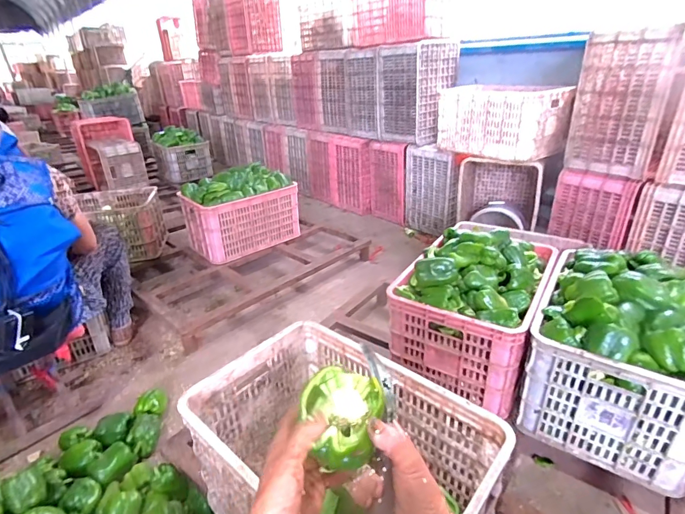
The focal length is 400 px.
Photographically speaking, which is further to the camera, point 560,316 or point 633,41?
point 633,41

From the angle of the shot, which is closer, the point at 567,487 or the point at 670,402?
the point at 670,402

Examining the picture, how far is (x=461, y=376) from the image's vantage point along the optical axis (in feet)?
3.247

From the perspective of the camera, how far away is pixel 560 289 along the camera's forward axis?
0.936 m

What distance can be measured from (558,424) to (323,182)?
6.184 feet

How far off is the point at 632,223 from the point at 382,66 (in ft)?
3.980

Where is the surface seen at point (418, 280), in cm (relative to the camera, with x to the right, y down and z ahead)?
(19.3, 5.8, 100.8)

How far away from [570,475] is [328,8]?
2225mm

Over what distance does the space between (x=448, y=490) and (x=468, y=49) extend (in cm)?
165.0

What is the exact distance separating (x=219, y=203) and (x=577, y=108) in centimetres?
139.3

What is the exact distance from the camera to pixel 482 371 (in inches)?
37.36

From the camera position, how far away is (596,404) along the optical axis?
2.696 ft

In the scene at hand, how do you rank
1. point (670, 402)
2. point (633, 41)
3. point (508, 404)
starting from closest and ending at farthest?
point (670, 402) < point (508, 404) < point (633, 41)

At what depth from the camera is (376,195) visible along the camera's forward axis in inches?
85.55

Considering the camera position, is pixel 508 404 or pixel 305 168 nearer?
pixel 508 404

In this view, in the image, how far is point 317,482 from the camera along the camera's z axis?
1.332 feet

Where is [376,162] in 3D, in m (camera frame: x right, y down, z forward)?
(0.176, -0.502, 2.092)

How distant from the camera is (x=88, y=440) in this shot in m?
1.072

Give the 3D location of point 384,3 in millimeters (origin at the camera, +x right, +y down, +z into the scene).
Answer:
(189, -1146, 1794)

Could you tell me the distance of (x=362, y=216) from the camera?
89.78 inches

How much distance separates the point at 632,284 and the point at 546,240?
0.596m

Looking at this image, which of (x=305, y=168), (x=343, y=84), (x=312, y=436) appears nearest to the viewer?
(x=312, y=436)

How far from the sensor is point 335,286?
173.0 cm
